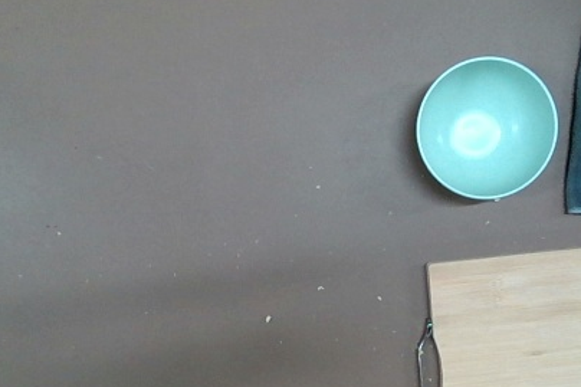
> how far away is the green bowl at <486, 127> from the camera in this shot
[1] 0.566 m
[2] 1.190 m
1
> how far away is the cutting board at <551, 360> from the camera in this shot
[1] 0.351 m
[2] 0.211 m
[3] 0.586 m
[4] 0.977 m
3
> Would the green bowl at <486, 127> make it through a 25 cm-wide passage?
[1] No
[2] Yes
2
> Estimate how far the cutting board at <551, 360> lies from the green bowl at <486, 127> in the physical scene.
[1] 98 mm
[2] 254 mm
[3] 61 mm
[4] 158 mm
2
